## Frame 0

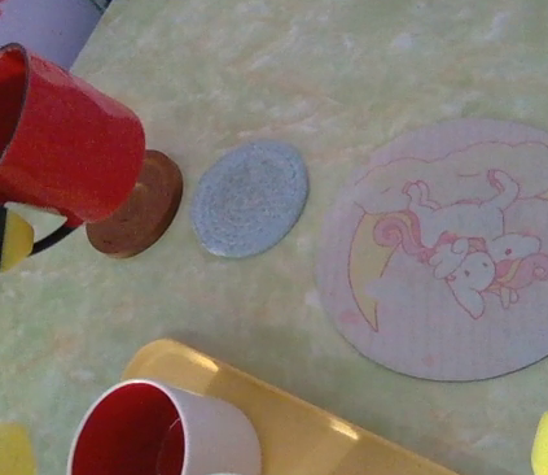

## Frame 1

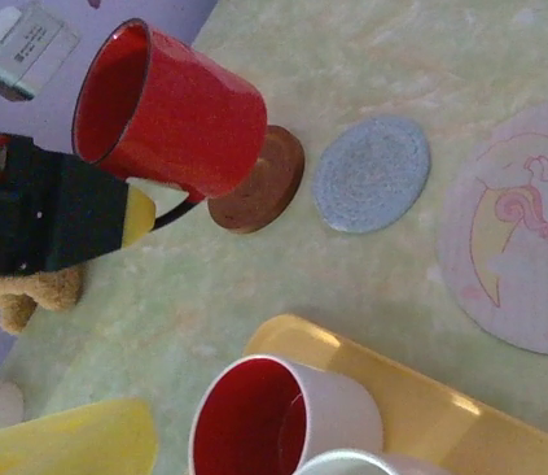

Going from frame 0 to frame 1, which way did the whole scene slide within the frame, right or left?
right
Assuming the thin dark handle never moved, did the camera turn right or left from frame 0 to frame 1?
left
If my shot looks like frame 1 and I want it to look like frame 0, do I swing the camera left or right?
right
